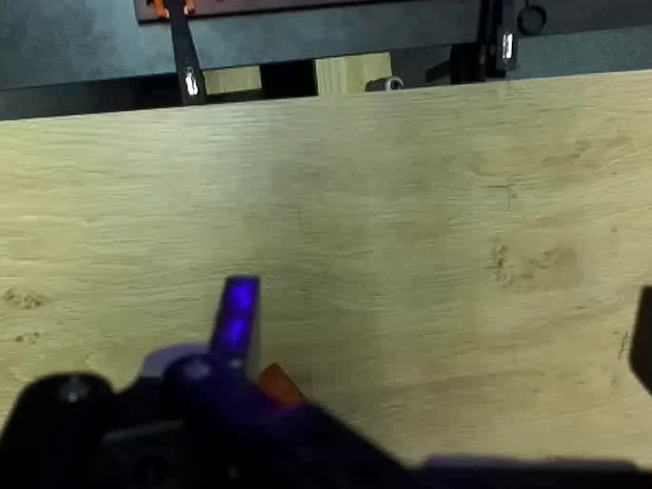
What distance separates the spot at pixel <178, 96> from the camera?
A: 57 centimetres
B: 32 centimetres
A
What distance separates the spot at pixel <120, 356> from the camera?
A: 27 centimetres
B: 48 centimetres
B
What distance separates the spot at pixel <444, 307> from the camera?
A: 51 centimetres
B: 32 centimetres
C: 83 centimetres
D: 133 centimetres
A
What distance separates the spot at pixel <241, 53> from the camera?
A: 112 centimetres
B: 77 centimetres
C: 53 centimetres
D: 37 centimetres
C
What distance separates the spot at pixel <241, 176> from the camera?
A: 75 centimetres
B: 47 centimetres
B
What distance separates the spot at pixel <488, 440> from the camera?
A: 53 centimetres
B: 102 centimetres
A
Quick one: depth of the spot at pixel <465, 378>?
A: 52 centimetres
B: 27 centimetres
A
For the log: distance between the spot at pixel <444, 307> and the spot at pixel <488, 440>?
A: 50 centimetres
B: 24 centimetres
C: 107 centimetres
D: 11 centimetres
D
